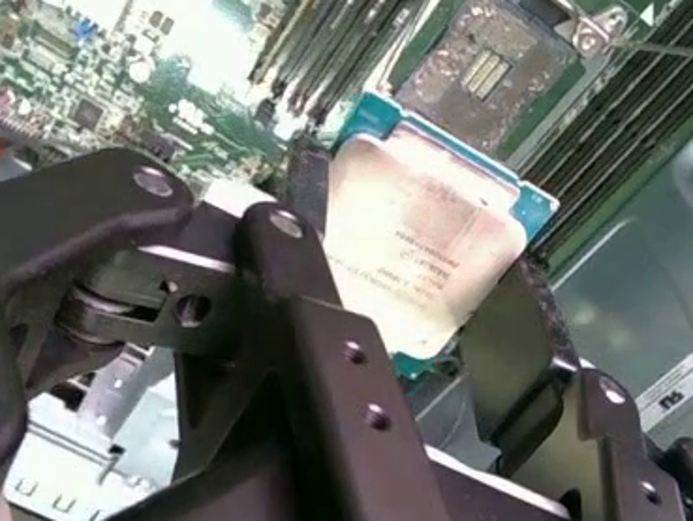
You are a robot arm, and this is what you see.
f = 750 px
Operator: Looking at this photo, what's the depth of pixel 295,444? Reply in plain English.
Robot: Pixel 295,444 has a depth from the camera of 3.2in.
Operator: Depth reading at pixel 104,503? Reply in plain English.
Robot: The z-distance from the camera to pixel 104,503 is 13.7in.
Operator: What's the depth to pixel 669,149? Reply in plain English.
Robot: As far as I can tell, pixel 669,149 is 12.8in from the camera.
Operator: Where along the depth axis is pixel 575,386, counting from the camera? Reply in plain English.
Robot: Seen from the camera, pixel 575,386 lies at a depth of 4.9in.
